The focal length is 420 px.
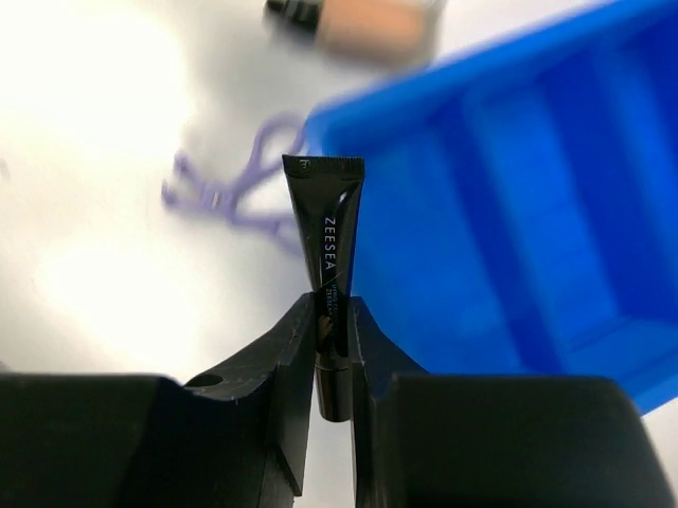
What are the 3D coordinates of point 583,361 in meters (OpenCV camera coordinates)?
(0.149, 0.070, 0.261)

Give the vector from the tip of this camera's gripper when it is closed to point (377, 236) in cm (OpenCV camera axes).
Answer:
(2.5, -2.8, 11.7)

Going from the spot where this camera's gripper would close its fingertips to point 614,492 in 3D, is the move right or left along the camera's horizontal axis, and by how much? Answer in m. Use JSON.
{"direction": "right", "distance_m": 0.024}

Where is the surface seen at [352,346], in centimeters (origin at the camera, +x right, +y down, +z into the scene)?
(0.1, 2.2, 9.7)

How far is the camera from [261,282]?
260 mm

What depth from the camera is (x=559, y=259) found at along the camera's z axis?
0.932 feet

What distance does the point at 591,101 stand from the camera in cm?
26.8

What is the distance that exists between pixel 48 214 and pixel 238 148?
4.57 inches

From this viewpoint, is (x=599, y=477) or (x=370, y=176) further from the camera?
(x=370, y=176)

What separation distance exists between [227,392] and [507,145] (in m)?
0.262

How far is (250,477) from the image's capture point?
61mm

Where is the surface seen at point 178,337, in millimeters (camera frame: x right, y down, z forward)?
(-104, 53, 253)

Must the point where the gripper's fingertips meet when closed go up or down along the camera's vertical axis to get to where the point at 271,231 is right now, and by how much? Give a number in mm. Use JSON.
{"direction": "up", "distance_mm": 31}

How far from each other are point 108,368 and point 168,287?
0.060 meters

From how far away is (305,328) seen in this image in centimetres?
11.0

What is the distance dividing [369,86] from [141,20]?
0.462 ft

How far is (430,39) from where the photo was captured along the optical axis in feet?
0.797

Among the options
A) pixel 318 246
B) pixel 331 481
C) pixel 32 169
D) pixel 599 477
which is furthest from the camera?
pixel 331 481

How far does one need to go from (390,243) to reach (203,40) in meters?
0.169

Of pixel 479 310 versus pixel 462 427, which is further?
pixel 479 310

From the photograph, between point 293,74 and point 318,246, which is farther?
point 293,74

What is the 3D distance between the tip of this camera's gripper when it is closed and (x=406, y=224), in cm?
13.2

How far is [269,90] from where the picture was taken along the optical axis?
0.840 feet

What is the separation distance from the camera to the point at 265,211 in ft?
0.848

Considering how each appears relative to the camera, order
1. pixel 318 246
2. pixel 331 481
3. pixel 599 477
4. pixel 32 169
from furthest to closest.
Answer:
pixel 331 481, pixel 32 169, pixel 318 246, pixel 599 477

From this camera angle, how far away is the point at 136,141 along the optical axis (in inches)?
9.64

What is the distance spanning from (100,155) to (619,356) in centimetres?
33.4
